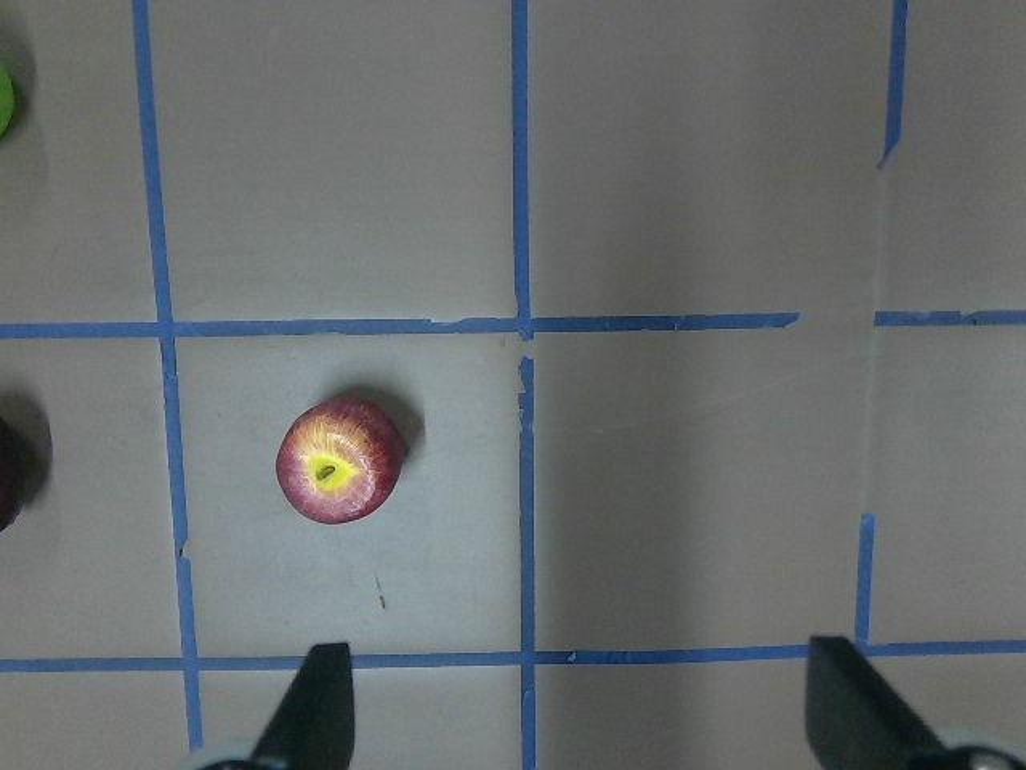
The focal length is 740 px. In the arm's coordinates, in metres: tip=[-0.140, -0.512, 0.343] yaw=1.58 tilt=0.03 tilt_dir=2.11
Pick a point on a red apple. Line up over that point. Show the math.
Red apple: at (339, 462)
Spot straight below the gripper: (527, 421)
Error right in the image ≈ -0.114 m
Error up in the image ≈ -0.013 m
Image right, in the arm's axes = (cos(yaw), sin(yaw)) = (cos(1.58), sin(1.58)) = (-0.009, 1.000)
Image up, in the arm's axes = (-sin(yaw), cos(yaw)) = (-1.000, -0.009)
Move = error right * image right + error up * image up = -0.114 * (-0.009, 1.000) + (-0.013) * (-1.000, -0.009) = (0.014, -0.114) m
New position = tip + move = (-0.140, -0.512) + (0.014, -0.114) = (-0.126, -0.626) m
Length of the move = sqrt(0.014^2 + (-0.114)^2) = 0.115 m
Lined up before the move (within 0.02 m)? 0.115 >= 0.02, so no
